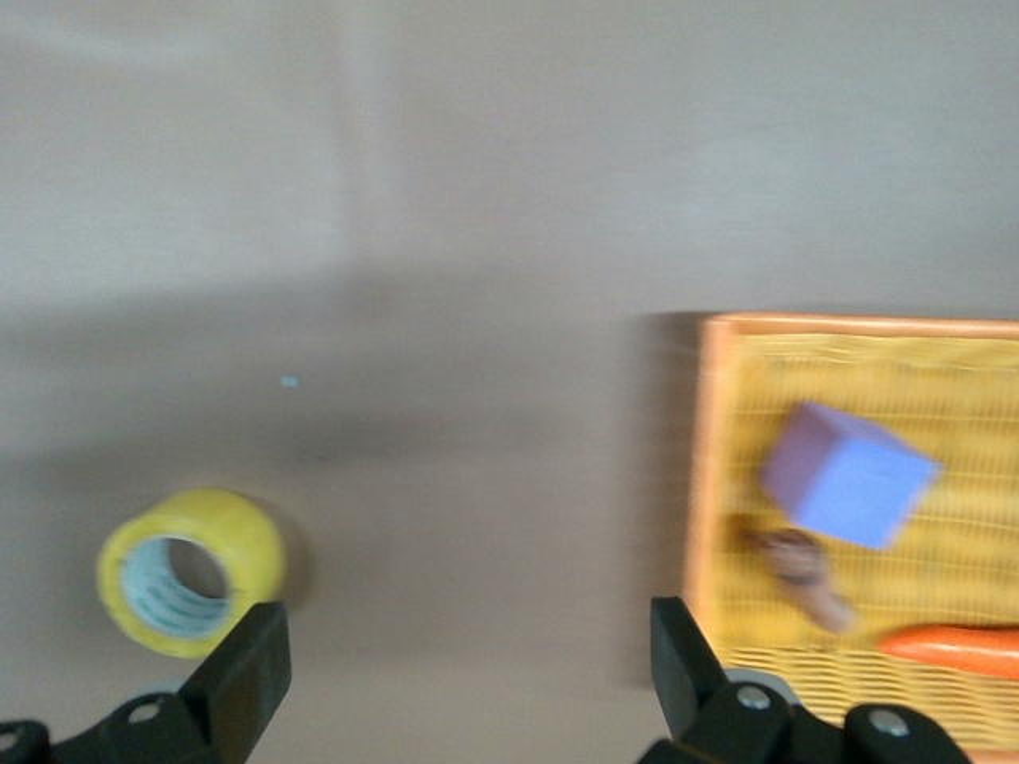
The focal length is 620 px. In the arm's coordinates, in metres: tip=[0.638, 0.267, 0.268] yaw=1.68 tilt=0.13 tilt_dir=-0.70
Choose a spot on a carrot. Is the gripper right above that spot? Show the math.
Carrot: at (956, 645)
Going straight down, the gripper lands at: (530, 391)
Error right in the image ~ 0.294 m
Error up in the image ~ -0.172 m
Image right, in the arm's axes = (cos(yaw), sin(yaw)) = (cos(1.68), sin(1.68)) = (-0.109, 0.994)
Image up, in the arm's axes = (-sin(yaw), cos(yaw)) = (-0.994, -0.109)
Move = error right * image right + error up * image up = 0.294 * (-0.109, 0.994) + (-0.172) * (-0.994, -0.109) = (0.139, 0.311) m
Goal = tip + move = (0.638, 0.267) + (0.139, 0.311) = (0.777, 0.578) m
Distance to move = sqrt(0.139**2 + 0.311**2) = 0.341 m
Lined up (within 0.02 m)? 0.341 >= 0.02, so no
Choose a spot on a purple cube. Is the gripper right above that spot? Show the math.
Purple cube: at (844, 475)
Going straight down, the gripper lands at: (530, 391)
Error right in the image ~ 0.184 m
Error up in the image ~ -0.032 m
Image right, in the arm's axes = (cos(yaw), sin(yaw)) = (cos(1.68), sin(1.68)) = (-0.109, 0.994)
Image up, in the arm's axes = (-sin(yaw), cos(yaw)) = (-0.994, -0.109)
Move = error right * image right + error up * image up = 0.184 * (-0.109, 0.994) + (-0.032) * (-0.994, -0.109) = (0.012, 0.186) m
Goal = tip + move = (0.638, 0.267) + (0.012, 0.186) = (0.650, 0.453) m
Distance to move = sqrt(0.012**2 + 0.186**2) = 0.186 m
Lined up (within 0.02 m)? 0.186 >= 0.02, so no
